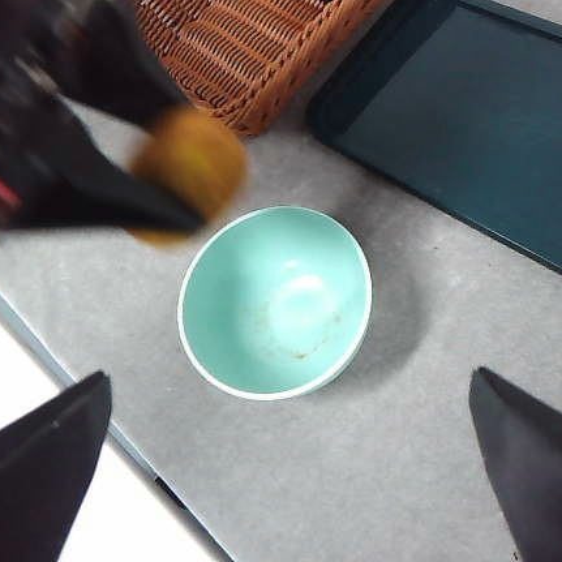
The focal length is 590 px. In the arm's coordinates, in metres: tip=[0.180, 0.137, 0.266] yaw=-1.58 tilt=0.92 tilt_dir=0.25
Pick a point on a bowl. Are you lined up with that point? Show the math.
Bowl: at (275, 297)
Spot straight below the gripper: (427, 506)
Gap right in the image ≈ -0.089 m
Gap up in the image ≈ 0.131 m
Image right, in the arm's axes = (cos(yaw), sin(yaw)) = (cos(-1.58), sin(-1.58)) = (-0.009, -1.000)
Image up, in the arm's axes = (-sin(yaw), cos(yaw)) = (1.000, -0.009)
Move = gap right · image right + gap up · image up = -0.089 · (-0.009, -1.000) + 0.131 · (1.000, -0.009) = (0.132, 0.088) m
New position = tip + move = (0.180, 0.137) + (0.132, 0.088) = (0.312, 0.225) m
Distance to move = √(0.132² + 0.088²) = 0.159 m
Lined up (within 0.02 m)? 0.159 ≥ 0.02, so no
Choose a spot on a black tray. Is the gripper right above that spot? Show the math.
Black tray: at (539, 131)
Spot straight below the gripper: (427, 506)
Gap right in the image ≈ 0.098 m
Gap up in the image ≈ 0.228 m
Image right, in the arm's axes = (cos(yaw), sin(yaw)) = (cos(-1.58), sin(-1.58)) = (-0.009, -1.000)
Image up, in the arm's axes = (-sin(yaw), cos(yaw)) = (1.000, -0.009)
Move = gap right · image right + gap up · image up = 0.098 · (-0.009, -1.000) + 0.228 · (1.000, -0.009) = (0.227, -0.100) m
New position = tip + move = (0.180, 0.137) + (0.227, -0.100) = (0.407, 0.037) m
Distance to move = √(0.227² + (-0.100)²) = 0.248 m
Lined up (within 0.02 m)? 0.248 ≥ 0.02, so no
